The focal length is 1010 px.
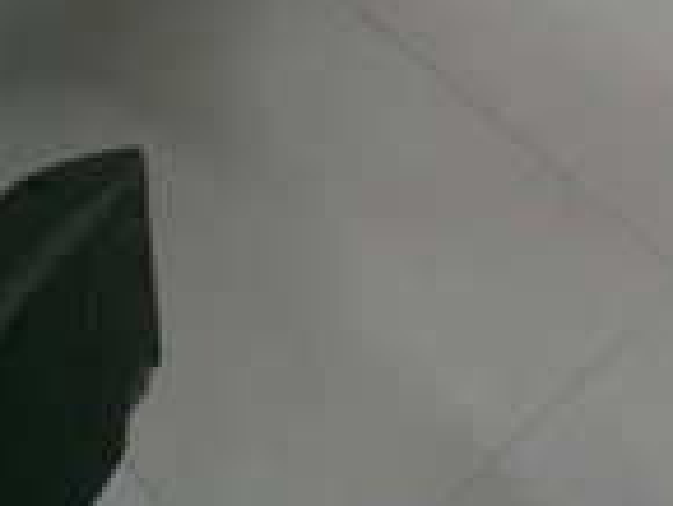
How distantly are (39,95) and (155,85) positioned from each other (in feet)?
0.075

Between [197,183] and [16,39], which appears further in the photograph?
[16,39]

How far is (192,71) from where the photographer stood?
0.693 ft

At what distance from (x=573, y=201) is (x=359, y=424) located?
59 millimetres

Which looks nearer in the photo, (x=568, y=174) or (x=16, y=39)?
(x=568, y=174)

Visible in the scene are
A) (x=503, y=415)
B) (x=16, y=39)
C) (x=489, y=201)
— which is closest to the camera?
(x=503, y=415)

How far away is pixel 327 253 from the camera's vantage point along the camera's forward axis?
18.7 centimetres

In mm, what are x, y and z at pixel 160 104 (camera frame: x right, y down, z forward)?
(-35, -30, 207)

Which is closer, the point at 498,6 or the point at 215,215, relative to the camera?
the point at 215,215

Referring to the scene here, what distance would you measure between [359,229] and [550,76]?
5.5 cm

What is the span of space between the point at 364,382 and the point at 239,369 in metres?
0.021

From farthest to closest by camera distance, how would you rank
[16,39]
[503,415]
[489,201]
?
[16,39], [489,201], [503,415]

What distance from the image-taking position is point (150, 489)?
16.6 cm

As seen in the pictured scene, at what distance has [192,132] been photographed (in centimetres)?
20.3

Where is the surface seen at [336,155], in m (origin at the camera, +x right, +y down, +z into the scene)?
(0.000, -0.019, 0.199)

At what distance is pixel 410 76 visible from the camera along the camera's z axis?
20.9cm

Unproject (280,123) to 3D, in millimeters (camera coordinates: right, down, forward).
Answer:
(-11, -26, 203)

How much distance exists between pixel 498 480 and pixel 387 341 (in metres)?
0.030

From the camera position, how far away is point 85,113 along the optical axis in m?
0.206

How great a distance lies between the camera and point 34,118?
0.206 metres

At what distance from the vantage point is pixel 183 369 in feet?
0.578

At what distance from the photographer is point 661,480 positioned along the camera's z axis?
16.1 centimetres

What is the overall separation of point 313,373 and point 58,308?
100 mm
